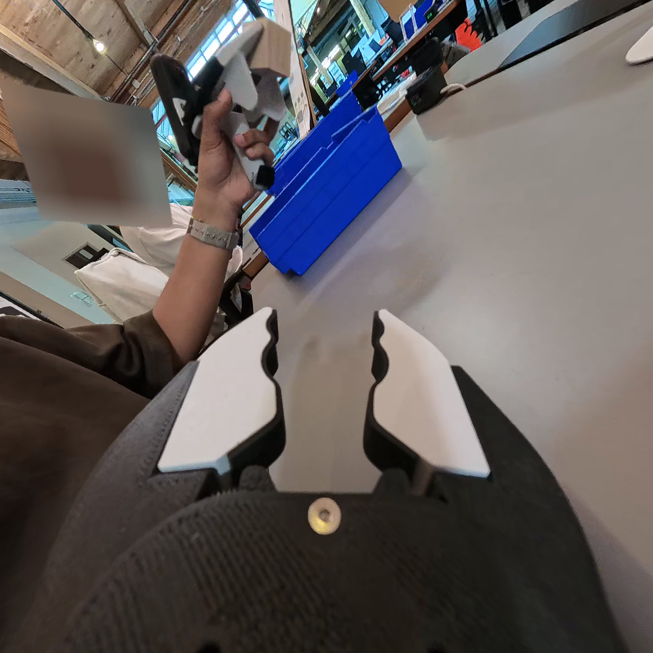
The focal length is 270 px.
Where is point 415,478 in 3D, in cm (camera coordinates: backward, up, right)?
(-6.6, -3.7, 2.2)

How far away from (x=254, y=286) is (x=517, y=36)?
2.303 feet

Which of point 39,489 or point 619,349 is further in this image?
point 39,489

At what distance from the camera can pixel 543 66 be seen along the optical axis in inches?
13.78

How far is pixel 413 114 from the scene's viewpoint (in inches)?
25.98

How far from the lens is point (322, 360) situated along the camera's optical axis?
0.950 ft

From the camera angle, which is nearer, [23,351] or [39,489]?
[39,489]

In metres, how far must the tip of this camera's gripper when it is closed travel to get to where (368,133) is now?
0.419

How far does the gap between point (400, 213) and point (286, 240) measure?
0.188 meters

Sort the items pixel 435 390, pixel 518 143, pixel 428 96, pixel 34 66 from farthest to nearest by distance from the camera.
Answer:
pixel 34 66 → pixel 428 96 → pixel 518 143 → pixel 435 390

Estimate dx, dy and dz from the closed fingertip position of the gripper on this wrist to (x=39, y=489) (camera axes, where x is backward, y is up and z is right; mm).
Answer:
(-73, -137, -229)

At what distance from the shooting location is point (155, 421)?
0.072m

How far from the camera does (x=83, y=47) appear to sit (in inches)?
146.26

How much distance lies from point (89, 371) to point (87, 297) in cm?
459.3

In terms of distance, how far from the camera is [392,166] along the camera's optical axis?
472 mm

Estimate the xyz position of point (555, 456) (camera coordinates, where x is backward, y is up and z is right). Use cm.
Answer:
(-12.0, -5.7, 10.1)

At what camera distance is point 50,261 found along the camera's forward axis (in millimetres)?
3659

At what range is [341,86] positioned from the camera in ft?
12.532

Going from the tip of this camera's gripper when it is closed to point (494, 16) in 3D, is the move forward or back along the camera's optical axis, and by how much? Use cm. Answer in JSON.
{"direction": "forward", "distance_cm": 176.6}

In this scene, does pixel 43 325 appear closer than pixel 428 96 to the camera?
Yes

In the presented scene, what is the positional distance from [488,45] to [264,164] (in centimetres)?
60.5

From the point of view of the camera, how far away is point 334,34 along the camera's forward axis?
195.25 inches

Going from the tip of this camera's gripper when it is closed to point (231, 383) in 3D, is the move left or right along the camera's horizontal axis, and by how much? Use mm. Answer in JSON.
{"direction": "left", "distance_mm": 29}

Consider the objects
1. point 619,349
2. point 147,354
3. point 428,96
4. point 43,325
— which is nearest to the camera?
point 619,349

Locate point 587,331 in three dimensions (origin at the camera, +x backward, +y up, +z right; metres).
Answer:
(-0.141, -0.002, 0.134)

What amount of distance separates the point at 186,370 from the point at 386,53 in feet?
19.924

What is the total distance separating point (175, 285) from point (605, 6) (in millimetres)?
662
